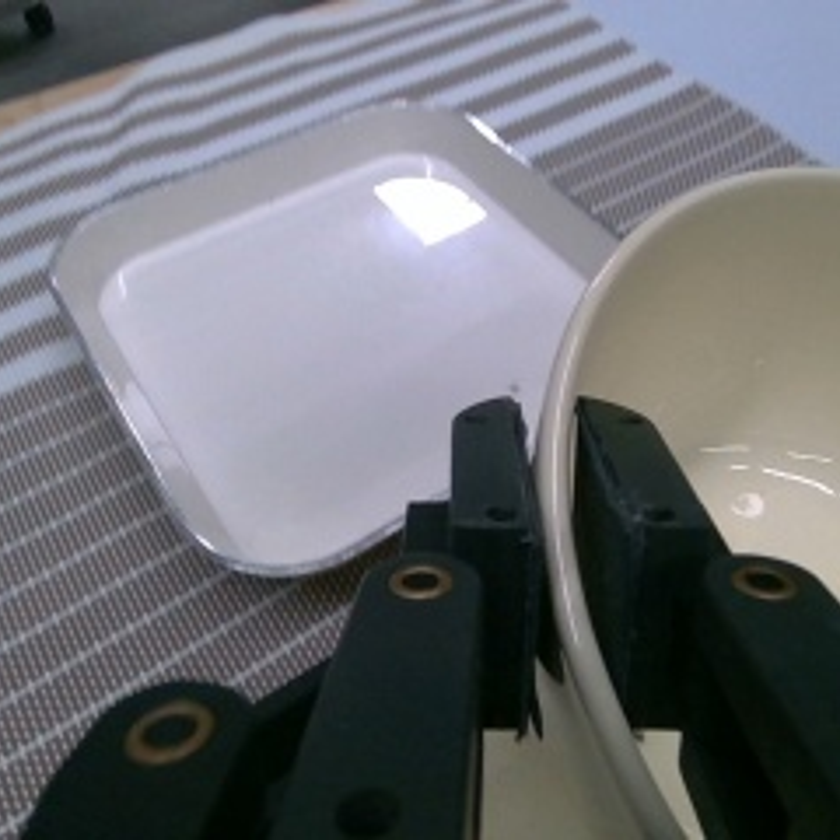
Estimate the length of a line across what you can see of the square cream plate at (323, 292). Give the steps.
Actual span ≈ 15.0 cm
Opposite edges: (135, 434), (563, 196)
Apparent span = √((563 - 135)² + (434 - 196)²) = 490 px
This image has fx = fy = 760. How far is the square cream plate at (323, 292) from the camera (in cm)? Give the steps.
Depth = focal length · actual span / apparent span = 760 · 15.0 / 490 = 23.3 cm
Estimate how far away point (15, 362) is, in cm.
22.6
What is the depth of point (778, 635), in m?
0.06
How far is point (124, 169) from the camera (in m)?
0.28
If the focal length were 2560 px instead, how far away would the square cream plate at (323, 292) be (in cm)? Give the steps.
Depth = focal length · actual span / apparent span = 2560 · 15.0 / 490 = 78.4 cm
